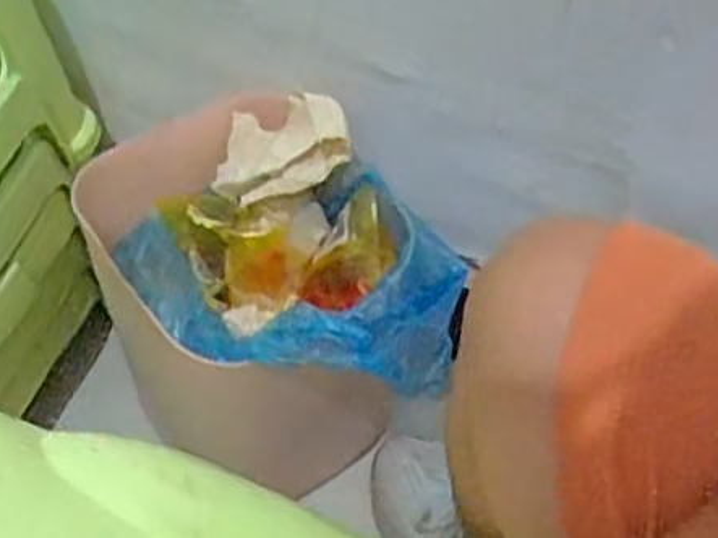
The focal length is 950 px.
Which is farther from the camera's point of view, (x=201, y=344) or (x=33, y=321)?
(x=33, y=321)

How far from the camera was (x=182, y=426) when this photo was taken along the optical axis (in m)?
0.790

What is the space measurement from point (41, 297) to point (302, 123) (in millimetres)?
249

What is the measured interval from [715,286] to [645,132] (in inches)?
11.95

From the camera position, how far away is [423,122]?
0.753 m

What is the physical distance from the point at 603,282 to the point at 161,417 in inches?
19.41

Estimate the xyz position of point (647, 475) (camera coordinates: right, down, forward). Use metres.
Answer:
(0.111, 0.080, 0.363)

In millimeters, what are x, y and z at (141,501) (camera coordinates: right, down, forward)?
(-93, 100, 412)

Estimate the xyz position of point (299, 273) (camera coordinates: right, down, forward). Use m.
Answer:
(-0.045, 0.003, 0.711)

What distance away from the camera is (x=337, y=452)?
82.2 centimetres

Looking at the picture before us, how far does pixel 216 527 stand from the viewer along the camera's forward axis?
0.427 meters

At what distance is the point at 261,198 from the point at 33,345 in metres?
0.211

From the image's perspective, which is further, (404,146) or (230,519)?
(404,146)

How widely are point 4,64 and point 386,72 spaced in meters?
0.274

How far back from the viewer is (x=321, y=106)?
2.218 feet

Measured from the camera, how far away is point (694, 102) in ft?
2.105

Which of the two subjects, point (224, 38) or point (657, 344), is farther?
point (224, 38)

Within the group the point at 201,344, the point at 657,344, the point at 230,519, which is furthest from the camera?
the point at 201,344

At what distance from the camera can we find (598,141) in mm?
703

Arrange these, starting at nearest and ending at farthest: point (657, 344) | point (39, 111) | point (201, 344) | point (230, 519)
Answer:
point (657, 344), point (230, 519), point (201, 344), point (39, 111)

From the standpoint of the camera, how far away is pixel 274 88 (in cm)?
79.0

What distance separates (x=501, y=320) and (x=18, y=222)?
1.460 ft

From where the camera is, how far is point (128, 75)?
82.3 centimetres
